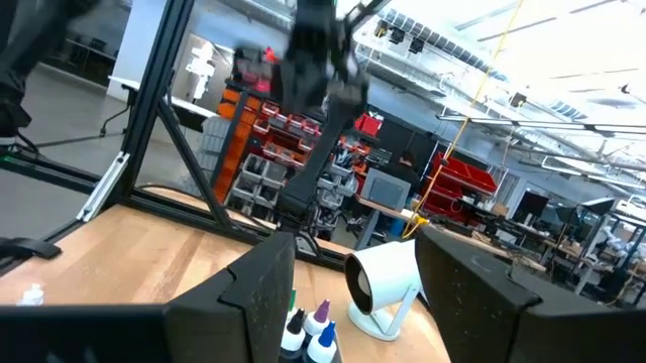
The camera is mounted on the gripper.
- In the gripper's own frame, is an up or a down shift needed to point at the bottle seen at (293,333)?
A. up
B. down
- B
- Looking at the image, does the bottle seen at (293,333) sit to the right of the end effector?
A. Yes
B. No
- B
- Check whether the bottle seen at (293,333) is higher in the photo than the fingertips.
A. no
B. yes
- A
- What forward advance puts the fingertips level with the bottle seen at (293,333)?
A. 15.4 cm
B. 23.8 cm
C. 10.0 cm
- A
